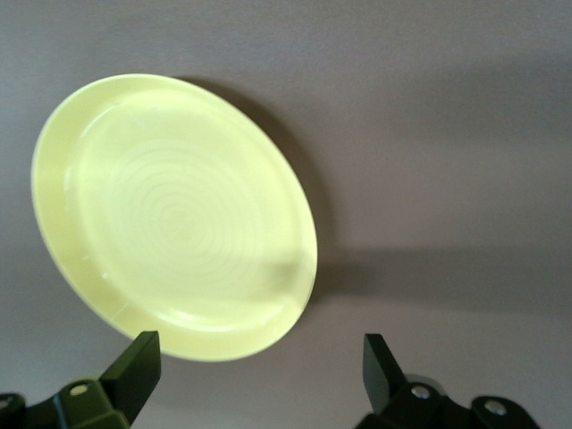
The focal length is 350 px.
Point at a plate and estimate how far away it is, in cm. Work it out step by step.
Position in the image: (174, 215)
Edges: (55, 109), (292, 325)
Size in pixels = √((292 - 55)² + (325 - 109)²) = 321 px
True size ≈ 18.2 cm
Distance = focal length × true size / size in pixels = 350 × 18.2 / 321 = 19.8 cm
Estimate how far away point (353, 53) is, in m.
0.16
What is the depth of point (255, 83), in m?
0.17
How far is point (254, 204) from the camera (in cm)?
19.4
